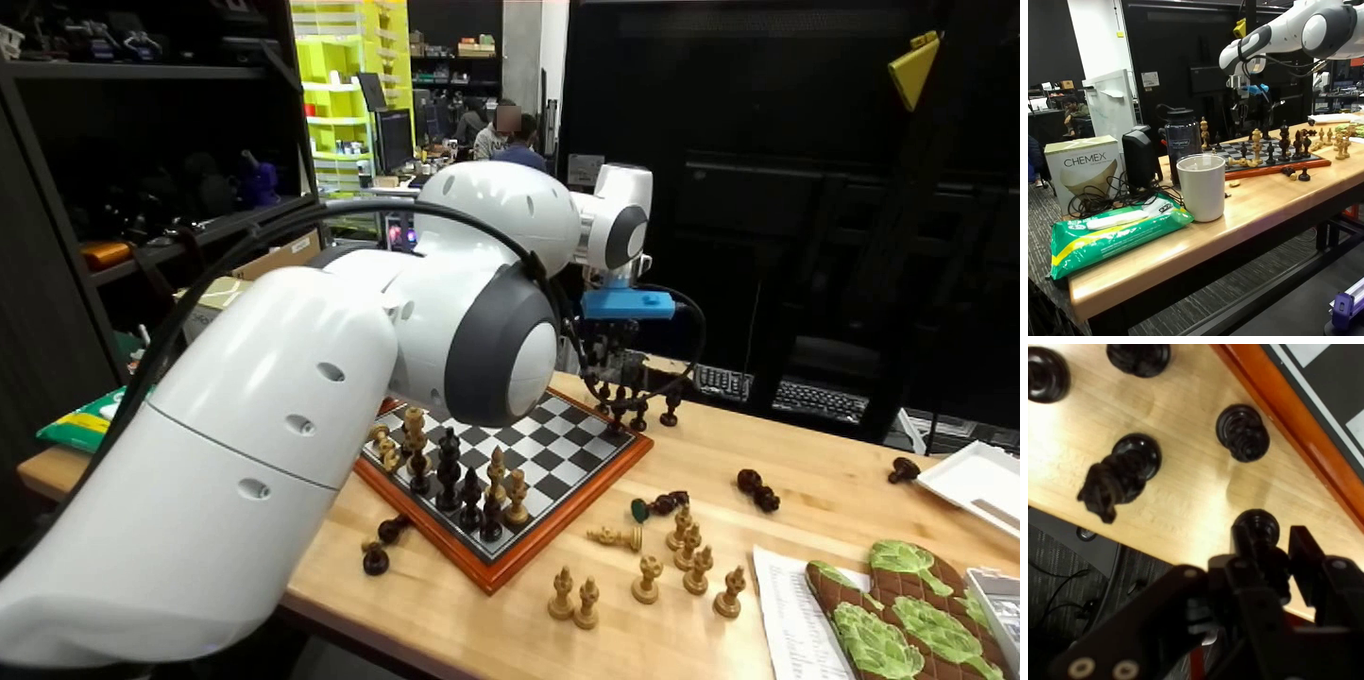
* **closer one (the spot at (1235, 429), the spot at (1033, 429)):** spot at (1235, 429)
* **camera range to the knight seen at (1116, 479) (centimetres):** 16
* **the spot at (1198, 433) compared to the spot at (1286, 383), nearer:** spot at (1286, 383)
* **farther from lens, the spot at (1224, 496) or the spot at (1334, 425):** spot at (1224, 496)
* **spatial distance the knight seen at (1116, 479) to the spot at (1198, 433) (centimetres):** 7
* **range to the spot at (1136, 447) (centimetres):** 20
